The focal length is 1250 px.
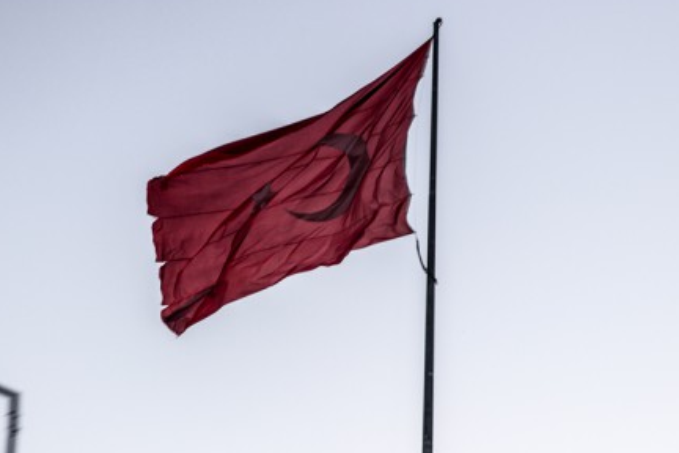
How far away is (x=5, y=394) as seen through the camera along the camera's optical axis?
10957mm

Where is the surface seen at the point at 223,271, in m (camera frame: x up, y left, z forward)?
(-0.56, 1.45, 15.69)

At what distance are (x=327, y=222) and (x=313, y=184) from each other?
0.56 m

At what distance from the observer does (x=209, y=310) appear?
1572 cm

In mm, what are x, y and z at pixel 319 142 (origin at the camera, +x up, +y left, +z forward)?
(1070, 250, 15930)

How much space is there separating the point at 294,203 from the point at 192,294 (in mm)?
1733

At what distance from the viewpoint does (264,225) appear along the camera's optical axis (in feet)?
51.6

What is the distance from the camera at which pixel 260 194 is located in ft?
52.2

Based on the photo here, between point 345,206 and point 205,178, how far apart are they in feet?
6.48

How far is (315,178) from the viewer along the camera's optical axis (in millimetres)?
15785

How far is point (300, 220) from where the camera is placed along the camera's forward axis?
15658mm

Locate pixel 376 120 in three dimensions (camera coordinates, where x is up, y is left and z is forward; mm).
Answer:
(1337, -465, 15801)

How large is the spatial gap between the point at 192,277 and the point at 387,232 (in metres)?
2.66

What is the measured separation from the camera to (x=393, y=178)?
50.4 feet

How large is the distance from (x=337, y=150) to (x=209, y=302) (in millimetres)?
2503

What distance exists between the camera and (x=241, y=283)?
15.6 metres

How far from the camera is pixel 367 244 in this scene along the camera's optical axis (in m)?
15.1

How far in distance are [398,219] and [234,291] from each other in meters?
2.26
